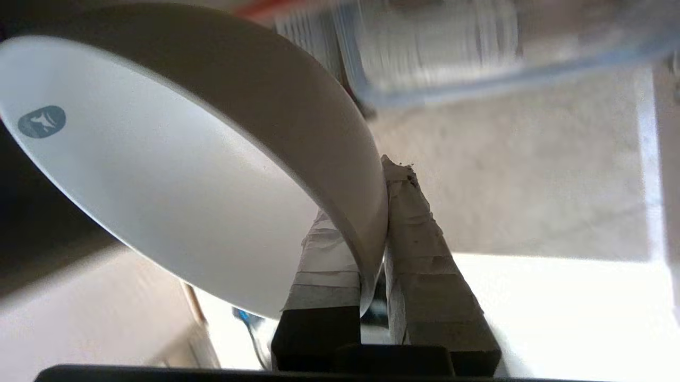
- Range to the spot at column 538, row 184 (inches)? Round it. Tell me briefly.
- Roughly 24 inches from the viewpoint.
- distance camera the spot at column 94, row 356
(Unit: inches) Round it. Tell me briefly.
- About 40 inches.
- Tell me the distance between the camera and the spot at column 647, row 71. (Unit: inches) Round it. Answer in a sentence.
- I'd say 19 inches.
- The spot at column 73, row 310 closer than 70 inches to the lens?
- yes
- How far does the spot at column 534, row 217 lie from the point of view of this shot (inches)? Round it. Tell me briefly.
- Somewhere near 25 inches.
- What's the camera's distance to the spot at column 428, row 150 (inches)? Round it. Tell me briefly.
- 27 inches, roughly.
